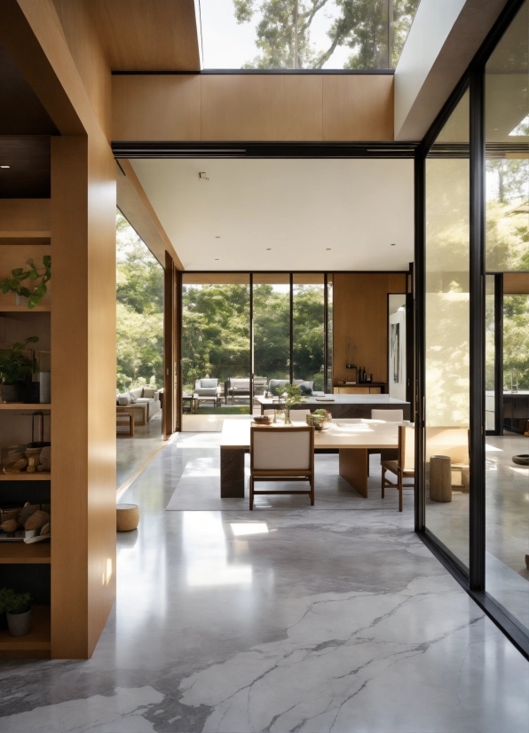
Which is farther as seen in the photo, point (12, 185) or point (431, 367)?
point (431, 367)

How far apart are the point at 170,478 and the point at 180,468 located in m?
0.58

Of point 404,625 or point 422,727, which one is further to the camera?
point 404,625

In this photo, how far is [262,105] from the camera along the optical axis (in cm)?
355

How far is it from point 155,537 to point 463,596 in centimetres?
241

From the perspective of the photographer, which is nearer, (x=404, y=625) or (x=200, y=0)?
(x=404, y=625)

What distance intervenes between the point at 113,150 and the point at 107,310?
107 cm

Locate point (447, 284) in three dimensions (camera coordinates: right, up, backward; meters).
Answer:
(1.22, 0.55, -3.73)

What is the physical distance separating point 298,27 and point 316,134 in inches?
33.6

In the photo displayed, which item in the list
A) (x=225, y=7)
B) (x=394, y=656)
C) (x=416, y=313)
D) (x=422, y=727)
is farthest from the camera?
(x=416, y=313)

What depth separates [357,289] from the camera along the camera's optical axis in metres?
11.7

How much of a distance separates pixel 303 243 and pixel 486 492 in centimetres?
637

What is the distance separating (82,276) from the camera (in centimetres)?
272

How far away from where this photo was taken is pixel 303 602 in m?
3.25

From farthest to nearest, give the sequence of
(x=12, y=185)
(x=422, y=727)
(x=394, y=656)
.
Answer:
1. (x=12, y=185)
2. (x=394, y=656)
3. (x=422, y=727)

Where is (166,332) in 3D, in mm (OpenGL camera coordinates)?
(-1708, 595, -9734)

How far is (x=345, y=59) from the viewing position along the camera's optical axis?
370 centimetres

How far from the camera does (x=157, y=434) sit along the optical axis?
8750 millimetres

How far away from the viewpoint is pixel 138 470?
708 centimetres

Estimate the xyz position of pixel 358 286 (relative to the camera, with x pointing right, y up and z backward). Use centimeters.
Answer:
(196, 168, -1171)

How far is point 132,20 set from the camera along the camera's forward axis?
296 centimetres

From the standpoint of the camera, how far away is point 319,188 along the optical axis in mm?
5914

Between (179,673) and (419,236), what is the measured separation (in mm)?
3449
